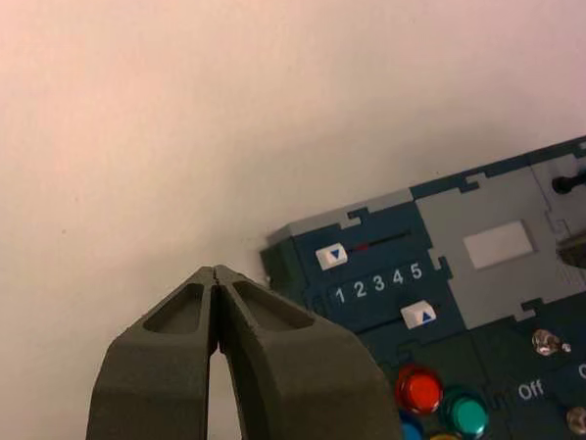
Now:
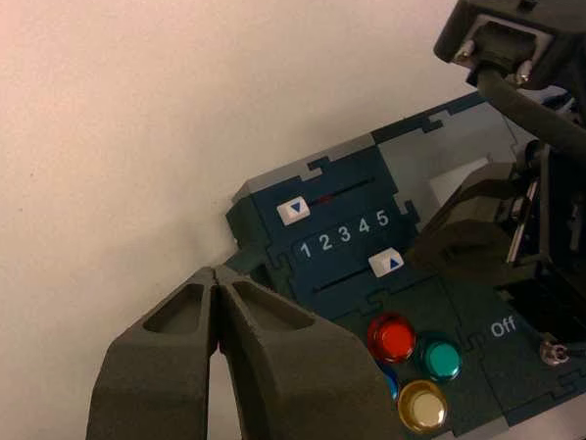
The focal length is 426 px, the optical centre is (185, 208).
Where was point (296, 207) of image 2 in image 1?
[335, 253]
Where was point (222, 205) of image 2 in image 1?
[257, 242]
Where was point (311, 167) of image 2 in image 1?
[350, 216]
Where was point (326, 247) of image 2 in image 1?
[360, 294]
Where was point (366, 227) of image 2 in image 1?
[399, 279]
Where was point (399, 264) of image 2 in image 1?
[431, 317]
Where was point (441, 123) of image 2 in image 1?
[477, 185]
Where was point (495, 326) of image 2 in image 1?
[522, 388]
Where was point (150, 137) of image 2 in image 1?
[193, 171]
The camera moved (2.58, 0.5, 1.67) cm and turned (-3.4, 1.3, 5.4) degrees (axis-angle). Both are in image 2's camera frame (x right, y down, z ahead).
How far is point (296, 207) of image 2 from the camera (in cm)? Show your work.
Same point in image 1: (335, 253)
Lens distortion: small
Without the rotation = (335, 253) rotated by (3.4, -1.3, -5.4) degrees = (326, 214)
Disparity in x = 326 - 296 = 30 px
Pixels from centre = 326 - 185 = 141 px
Depth = (focal length * move right - pixels from centre * move ahead) / disparity = (426 * 2.58 - 141 * 1.67) / 30 = (1099.08 - 235.47) / 30 = 863.61 / 30 = 28.8 cm
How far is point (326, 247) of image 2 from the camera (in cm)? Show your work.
Same point in image 1: (360, 294)
Lens distortion: small
Without the rotation = (360, 294) rotated by (3.4, -1.3, -5.4) degrees = (353, 251)
Disparity in x = 353 - 326 = 27 px
Pixels from centre = 353 - 185 = 168 px
Depth = (focal length * move right - pixels from centre * move ahead) / disparity = (426 * 2.58 - 168 * 1.67) / 27 = (1099.08 - 280.56) / 27 = 818.52 / 27 = 30.3 cm
